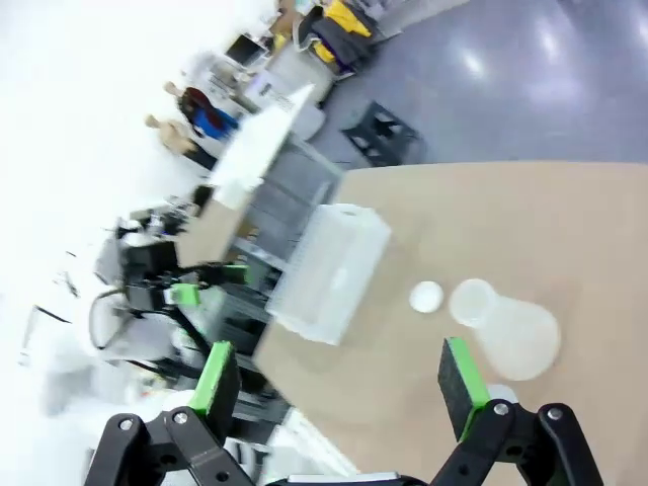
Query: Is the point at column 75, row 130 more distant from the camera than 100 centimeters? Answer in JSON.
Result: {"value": true}
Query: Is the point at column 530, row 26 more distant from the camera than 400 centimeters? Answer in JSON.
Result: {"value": false}
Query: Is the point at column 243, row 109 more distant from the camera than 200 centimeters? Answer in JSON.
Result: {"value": true}
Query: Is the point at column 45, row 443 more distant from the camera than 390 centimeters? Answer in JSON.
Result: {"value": false}
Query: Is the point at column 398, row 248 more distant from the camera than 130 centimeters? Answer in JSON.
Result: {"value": false}
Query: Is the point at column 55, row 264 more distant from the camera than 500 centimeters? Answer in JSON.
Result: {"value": false}
